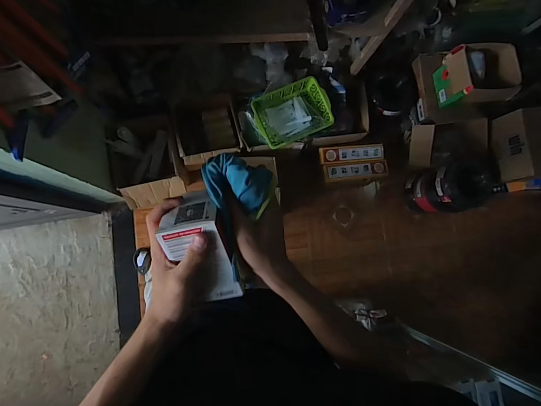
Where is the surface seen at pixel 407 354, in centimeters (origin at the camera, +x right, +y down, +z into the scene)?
(60.5, 67.1, 136.0)

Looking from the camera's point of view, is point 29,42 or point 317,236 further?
point 317,236

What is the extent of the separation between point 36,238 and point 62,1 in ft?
3.560

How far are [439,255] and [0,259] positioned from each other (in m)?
1.972

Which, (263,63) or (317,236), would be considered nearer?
(263,63)

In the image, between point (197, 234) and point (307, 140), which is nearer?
point (197, 234)

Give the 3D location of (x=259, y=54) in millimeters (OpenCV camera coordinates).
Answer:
(-42, -599, 1238)

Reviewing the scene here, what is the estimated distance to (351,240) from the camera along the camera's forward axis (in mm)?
1515

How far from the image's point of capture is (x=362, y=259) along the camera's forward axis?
4.960 ft

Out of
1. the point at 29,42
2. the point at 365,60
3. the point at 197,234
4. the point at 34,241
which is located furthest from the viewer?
the point at 34,241

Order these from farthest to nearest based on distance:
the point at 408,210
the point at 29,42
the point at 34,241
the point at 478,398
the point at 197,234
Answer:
the point at 408,210
the point at 34,241
the point at 478,398
the point at 29,42
the point at 197,234

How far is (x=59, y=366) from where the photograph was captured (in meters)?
1.315

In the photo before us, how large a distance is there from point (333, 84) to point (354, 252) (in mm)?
789

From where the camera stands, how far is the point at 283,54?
1.229 metres

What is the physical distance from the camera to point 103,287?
1369 mm

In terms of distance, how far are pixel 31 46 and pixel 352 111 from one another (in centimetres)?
117.6

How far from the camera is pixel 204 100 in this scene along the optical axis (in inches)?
49.28

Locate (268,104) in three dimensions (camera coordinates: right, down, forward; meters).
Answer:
(-0.008, -0.402, 1.254)

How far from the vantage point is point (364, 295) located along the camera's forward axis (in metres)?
1.501

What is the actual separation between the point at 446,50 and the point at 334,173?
79.6 centimetres

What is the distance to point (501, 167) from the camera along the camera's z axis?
139.0 cm

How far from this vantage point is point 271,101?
1250 mm

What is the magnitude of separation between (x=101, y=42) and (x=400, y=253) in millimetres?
1530
